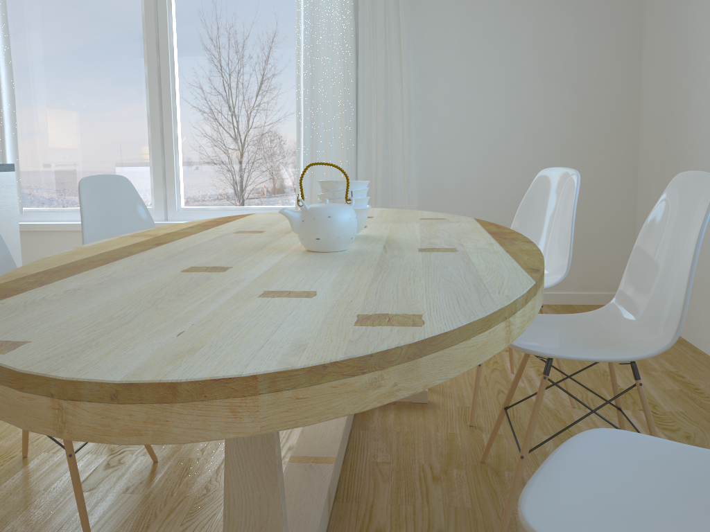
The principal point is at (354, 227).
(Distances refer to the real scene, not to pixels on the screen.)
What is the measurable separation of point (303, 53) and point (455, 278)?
3018mm

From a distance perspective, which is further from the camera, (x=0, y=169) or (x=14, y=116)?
(x=14, y=116)

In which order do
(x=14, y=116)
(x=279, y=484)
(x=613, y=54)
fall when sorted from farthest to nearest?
(x=14, y=116) > (x=613, y=54) > (x=279, y=484)

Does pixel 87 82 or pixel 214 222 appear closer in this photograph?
pixel 214 222

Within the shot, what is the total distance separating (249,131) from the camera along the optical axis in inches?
161

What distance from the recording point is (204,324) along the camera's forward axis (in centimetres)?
82

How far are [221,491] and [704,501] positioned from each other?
1304 millimetres

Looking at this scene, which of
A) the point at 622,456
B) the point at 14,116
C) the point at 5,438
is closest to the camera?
the point at 622,456

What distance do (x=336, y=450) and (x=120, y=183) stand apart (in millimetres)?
1458

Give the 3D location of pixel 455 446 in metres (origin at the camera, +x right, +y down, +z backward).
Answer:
(0.33, 0.72, -2.02)

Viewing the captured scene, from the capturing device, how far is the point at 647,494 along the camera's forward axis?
89 centimetres

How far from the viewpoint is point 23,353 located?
0.70m

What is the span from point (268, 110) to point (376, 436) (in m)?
2.56

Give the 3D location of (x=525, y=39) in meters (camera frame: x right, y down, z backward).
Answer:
(1.05, -1.16, -3.77)

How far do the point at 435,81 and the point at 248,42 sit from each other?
4.11 feet

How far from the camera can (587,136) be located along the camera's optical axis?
150 inches

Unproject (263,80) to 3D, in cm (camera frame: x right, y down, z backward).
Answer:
(-61, -97, -406)

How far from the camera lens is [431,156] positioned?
391 cm

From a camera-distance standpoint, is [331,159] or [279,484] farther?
[331,159]

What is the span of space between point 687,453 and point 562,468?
217 millimetres

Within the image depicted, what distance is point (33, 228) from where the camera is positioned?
4.18 m

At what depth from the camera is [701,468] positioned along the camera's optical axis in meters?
0.94

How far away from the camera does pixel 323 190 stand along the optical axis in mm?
1731
